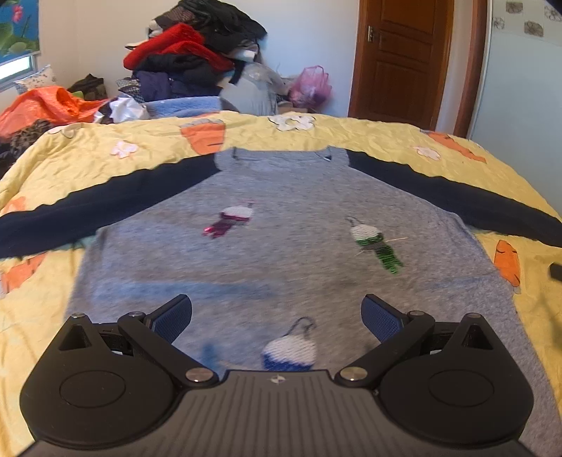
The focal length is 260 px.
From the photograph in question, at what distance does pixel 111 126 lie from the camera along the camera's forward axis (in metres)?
0.516

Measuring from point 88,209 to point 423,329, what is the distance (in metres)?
0.343

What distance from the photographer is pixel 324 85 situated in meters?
1.704

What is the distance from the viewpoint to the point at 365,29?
155.6 cm

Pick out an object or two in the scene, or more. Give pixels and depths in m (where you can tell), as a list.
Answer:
- pink bag (311, 86): 1.672 m
- yellow bedspread (105, 154): 0.391 m
- small grey shirt (281, 253): 0.234 m
- wooden door (403, 59): 1.687 m
- orange bag (46, 105)

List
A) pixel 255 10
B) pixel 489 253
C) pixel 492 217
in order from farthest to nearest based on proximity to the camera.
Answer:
pixel 255 10, pixel 492 217, pixel 489 253

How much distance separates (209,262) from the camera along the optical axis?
222mm

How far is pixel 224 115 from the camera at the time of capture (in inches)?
21.70

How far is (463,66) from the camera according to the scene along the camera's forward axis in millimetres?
1465

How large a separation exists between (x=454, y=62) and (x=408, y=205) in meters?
2.416

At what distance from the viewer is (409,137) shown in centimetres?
51.2

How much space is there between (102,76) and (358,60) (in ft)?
7.647

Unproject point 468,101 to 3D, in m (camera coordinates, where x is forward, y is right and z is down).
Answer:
(0.929, 0.963, -0.668)

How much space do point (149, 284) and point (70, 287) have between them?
95 millimetres

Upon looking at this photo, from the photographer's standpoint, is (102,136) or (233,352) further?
(102,136)

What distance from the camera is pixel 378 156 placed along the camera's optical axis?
421mm

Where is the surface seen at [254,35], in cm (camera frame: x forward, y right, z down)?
(156.8, -17.0, -150.6)

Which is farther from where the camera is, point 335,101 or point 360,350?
point 335,101
